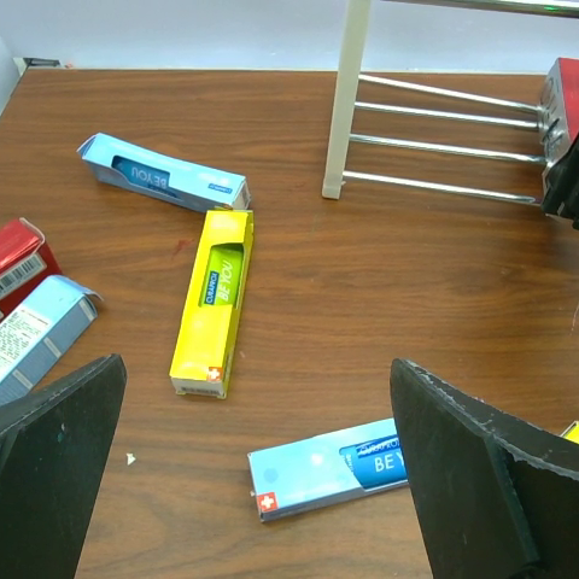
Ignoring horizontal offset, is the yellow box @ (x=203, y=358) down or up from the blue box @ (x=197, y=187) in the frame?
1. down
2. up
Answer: 1.
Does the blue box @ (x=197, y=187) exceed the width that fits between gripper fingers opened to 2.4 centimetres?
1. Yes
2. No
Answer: 1.
